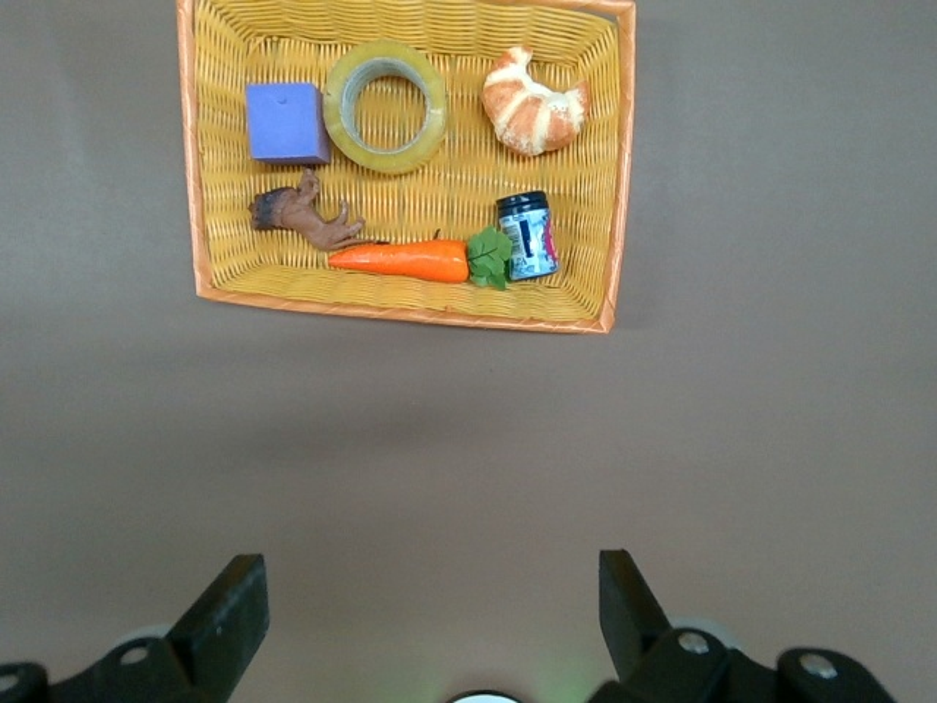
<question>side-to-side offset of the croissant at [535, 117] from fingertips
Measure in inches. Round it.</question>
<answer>3 in to the right.</answer>
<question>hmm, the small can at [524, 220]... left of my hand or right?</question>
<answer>Right.</answer>
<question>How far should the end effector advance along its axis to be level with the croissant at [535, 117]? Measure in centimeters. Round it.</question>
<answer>37 cm.</answer>
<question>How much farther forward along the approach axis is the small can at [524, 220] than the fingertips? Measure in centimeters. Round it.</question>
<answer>38 cm.</answer>
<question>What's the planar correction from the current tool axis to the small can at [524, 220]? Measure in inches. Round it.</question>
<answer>3 in to the right, then 6 in up.</answer>
